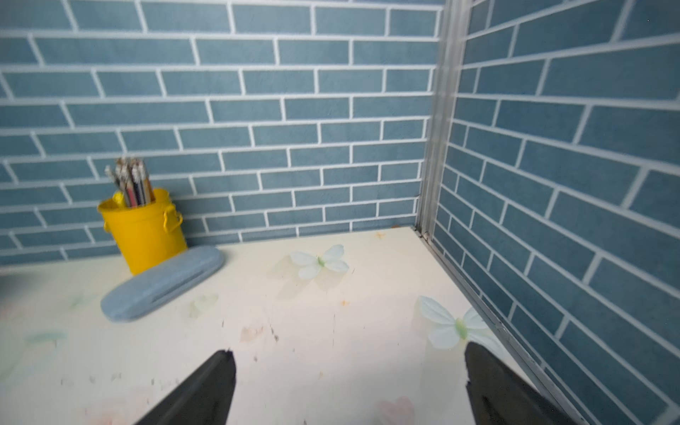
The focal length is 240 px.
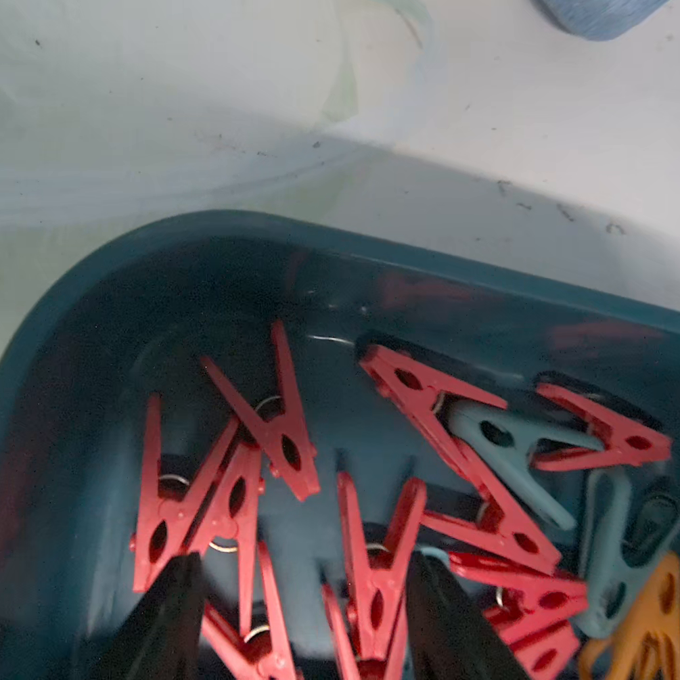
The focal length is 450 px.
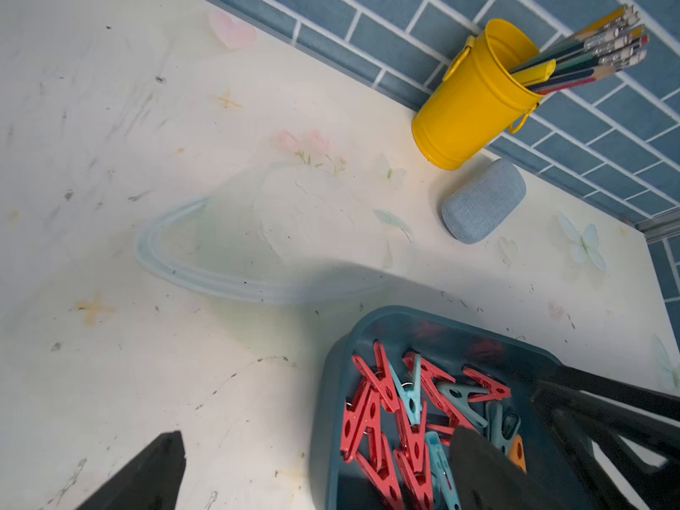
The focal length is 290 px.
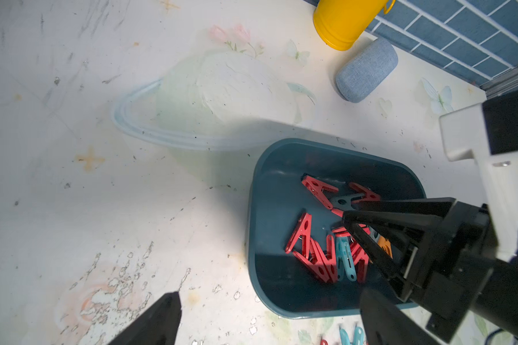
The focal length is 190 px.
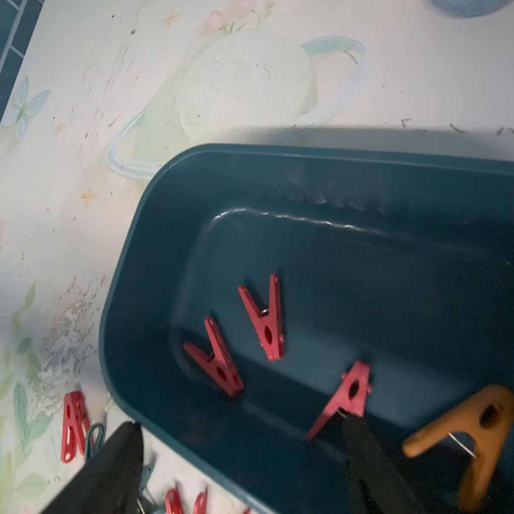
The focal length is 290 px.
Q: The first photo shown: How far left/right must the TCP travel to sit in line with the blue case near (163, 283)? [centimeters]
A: 26.9 left
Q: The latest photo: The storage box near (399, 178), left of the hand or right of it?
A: right
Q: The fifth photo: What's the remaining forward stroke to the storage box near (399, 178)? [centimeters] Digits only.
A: 8.9
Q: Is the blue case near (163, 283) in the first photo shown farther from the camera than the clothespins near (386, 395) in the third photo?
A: yep
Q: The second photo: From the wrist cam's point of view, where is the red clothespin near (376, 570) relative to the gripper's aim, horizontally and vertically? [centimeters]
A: 2.5 right, 5.9 down
